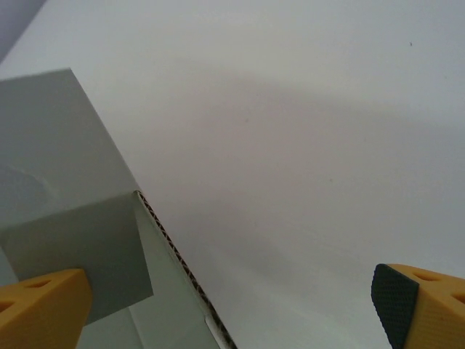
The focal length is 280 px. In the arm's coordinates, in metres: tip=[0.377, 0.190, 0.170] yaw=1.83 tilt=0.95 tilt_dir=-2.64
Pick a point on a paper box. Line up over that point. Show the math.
Paper box: pixel (65, 174)
Where the gripper would land: (296, 298)
Gap right in the picture ~ -0.049 m
Gap up in the picture ~ 0.031 m
Picture right, in the arm's axes = (cos(yaw), sin(yaw)) = (cos(1.83), sin(1.83)) = (-0.256, 0.967)
Picture up, in the arm's axes = (-sin(yaw), cos(yaw)) = (-0.967, -0.256)
Move = gap right * picture right + gap up * picture up = -0.049 * (-0.256, 0.967) + 0.031 * (-0.967, -0.256) = (-0.017, -0.055) m
Target = tip + move = (0.377, 0.190) + (-0.017, -0.055) = (0.360, 0.135) m
Distance to move = sqrt((-0.017)**2 + (-0.055)**2) = 0.058 m
Already lined up (within 0.02 m)? 0.058 >= 0.02, so no
